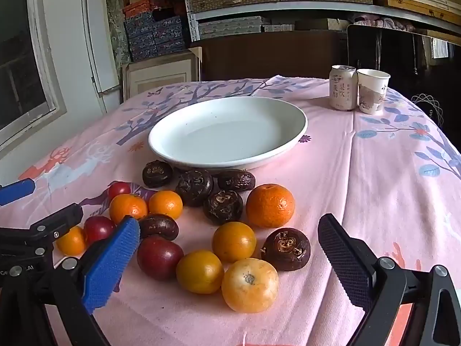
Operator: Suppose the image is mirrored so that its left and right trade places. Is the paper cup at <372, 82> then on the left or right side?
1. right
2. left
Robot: 2
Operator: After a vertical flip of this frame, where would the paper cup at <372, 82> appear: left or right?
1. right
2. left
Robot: 1
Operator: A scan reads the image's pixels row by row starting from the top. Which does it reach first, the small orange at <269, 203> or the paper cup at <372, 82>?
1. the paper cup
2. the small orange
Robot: 1
